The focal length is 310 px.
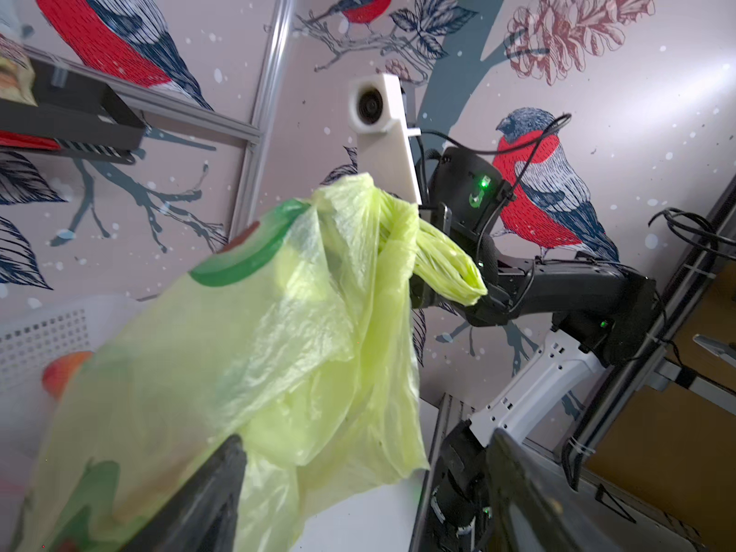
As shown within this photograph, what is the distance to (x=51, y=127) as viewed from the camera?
36.5 cm

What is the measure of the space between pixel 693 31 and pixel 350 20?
661 mm

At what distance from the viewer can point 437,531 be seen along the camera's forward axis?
1.559 ft

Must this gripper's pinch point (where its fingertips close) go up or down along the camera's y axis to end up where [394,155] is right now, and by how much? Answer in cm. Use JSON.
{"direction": "up", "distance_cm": 12.9}

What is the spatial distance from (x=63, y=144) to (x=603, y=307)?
2.352 feet

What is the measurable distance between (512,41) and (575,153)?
0.252m

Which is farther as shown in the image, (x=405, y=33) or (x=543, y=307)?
(x=405, y=33)

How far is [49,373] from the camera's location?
41.4cm

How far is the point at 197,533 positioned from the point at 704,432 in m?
0.991

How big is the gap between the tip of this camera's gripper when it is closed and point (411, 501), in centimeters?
52.0

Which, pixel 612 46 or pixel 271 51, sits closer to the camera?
pixel 612 46

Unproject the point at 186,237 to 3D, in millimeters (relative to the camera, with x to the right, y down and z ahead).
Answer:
(-493, -100, 828)

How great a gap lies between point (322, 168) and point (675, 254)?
785 mm

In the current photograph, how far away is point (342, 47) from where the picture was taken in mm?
751

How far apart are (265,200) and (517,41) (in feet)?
2.345

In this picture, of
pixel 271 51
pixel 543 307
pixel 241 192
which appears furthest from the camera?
pixel 241 192

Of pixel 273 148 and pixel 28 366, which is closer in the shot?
pixel 28 366

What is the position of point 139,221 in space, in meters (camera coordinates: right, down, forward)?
(-0.526, -0.119, 0.699)

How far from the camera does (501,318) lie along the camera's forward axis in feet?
0.985

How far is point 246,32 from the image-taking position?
727 mm

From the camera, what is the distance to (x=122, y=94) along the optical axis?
1.695 feet

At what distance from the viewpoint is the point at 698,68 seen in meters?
0.550

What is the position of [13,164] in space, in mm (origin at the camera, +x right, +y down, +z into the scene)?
(-567, -166, 477)

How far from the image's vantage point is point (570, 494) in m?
0.659

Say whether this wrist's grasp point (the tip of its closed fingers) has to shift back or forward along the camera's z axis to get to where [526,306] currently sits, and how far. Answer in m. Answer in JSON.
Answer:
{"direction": "forward", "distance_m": 0.234}

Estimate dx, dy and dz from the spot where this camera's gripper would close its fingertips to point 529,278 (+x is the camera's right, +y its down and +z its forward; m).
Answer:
(0.165, -0.047, 0.221)

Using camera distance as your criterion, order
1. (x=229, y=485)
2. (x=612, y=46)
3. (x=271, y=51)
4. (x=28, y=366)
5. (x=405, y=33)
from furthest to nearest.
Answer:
(x=271, y=51) → (x=405, y=33) → (x=612, y=46) → (x=28, y=366) → (x=229, y=485)
